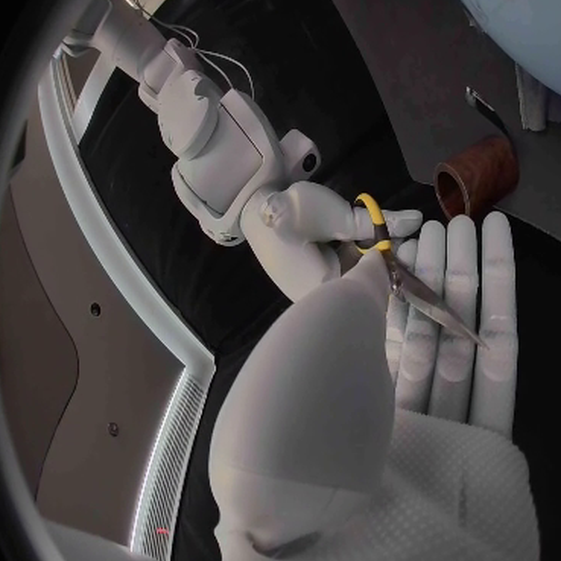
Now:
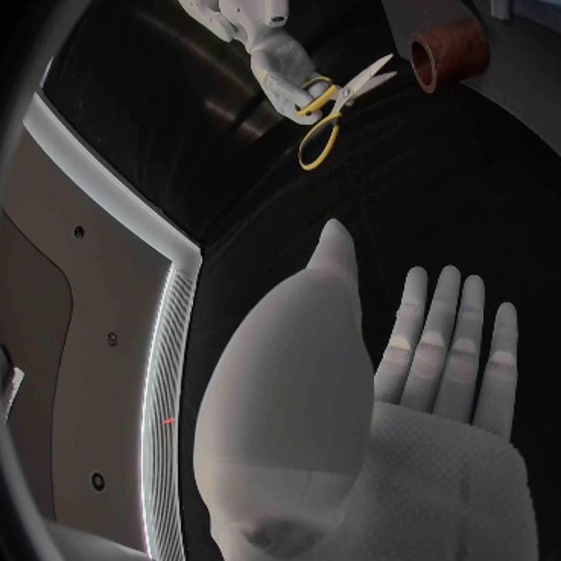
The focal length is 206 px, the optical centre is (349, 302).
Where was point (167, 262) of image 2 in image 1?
[180, 365]
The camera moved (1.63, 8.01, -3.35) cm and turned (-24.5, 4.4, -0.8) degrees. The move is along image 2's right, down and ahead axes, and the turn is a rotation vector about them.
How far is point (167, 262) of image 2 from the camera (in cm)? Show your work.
In image 1: (180, 365)
Lens distortion: too large to triangulate
Estimated depth ≈ 111.2 cm
